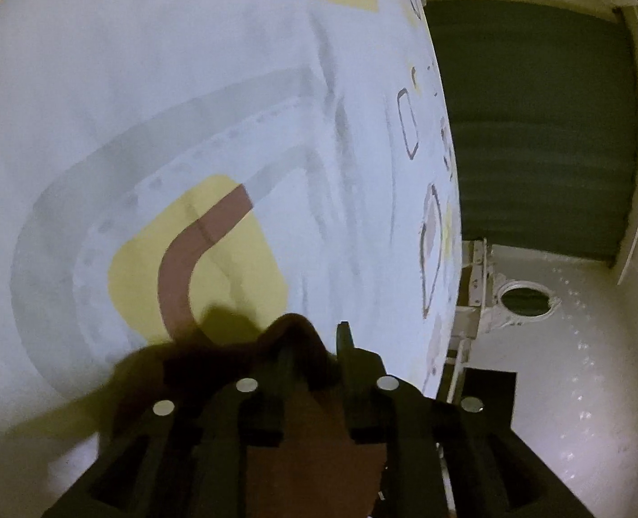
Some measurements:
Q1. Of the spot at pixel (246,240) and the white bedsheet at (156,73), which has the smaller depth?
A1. white bedsheet at (156,73)

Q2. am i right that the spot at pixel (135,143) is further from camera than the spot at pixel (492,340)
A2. No.

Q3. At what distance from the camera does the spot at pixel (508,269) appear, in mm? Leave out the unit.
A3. 2679

